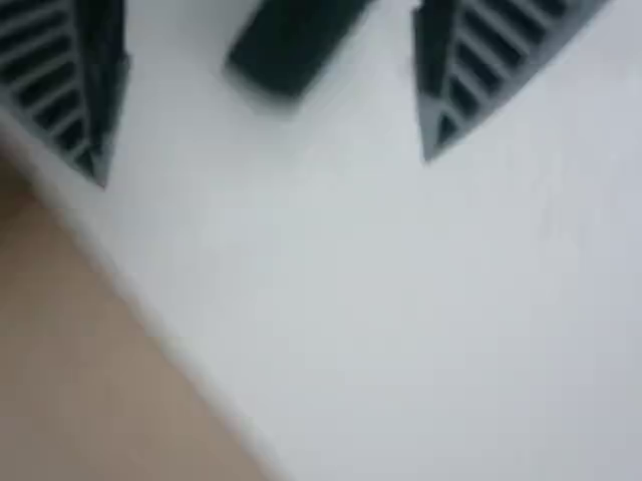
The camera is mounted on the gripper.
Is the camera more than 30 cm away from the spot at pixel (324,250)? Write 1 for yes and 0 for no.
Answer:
0
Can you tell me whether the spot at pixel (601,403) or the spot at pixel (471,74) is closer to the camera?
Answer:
The spot at pixel (471,74).
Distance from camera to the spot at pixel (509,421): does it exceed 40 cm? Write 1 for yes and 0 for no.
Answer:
0
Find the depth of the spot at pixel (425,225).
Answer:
20.0 cm.
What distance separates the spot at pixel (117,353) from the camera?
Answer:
17.9 cm.
